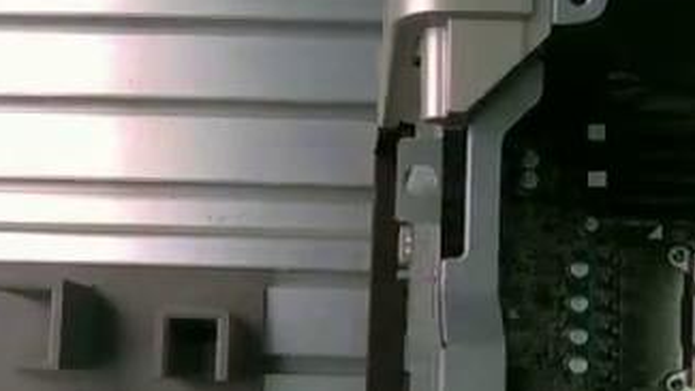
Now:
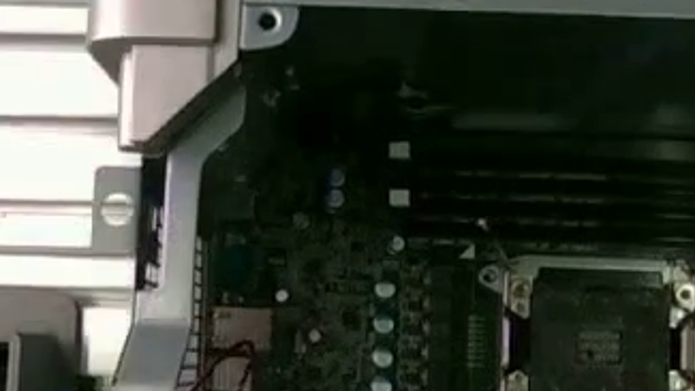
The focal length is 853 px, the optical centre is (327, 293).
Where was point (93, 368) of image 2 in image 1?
[277, 348]
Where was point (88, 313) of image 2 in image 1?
[274, 294]
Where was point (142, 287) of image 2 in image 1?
[444, 256]
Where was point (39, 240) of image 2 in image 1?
[222, 222]
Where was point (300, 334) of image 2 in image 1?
hidden
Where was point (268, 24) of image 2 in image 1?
[579, 0]
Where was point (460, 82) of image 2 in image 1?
[688, 63]
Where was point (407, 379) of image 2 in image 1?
[598, 356]
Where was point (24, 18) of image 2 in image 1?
[203, 3]
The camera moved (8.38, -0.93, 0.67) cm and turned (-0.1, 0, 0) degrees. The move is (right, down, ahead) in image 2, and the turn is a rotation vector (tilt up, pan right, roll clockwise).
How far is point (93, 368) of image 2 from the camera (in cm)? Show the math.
Match in image 1: (277, 348)
Lens distortion: small
With the camera's turn undone = (277, 348) rotated by (0.1, 0, 0) degrees = (277, 347)
Parallax in x = 277 − 93 = 184 px
Pixels from centre = 277 − 327 = -50 px
Depth = (focal length × move right − pixels from centre × move ahead) ÷ parallax = (853 × 8.38 − (-50) × 0.67) ÷ 184 = (7148.14 − (-33.5)) ÷ 184 = 7181.64 ÷ 184 = 39.0 cm
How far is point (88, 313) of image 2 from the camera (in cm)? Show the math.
Match in image 1: (274, 294)
Lens distortion: small
With the camera's turn undone = (274, 294) rotated by (0.1, 0, 0) degrees = (274, 293)
Parallax in x = 274 − 88 = 186 px
Pixels from centre = 274 − 327 = -53 px
Depth = (focal length × move right − pixels from centre × move ahead) ÷ parallax = (853 × 8.38 − (-53) × 0.67) ÷ 186 = (7148.14 − (-35.51)) ÷ 186 = 7183.65 ÷ 186 = 38.6 cm
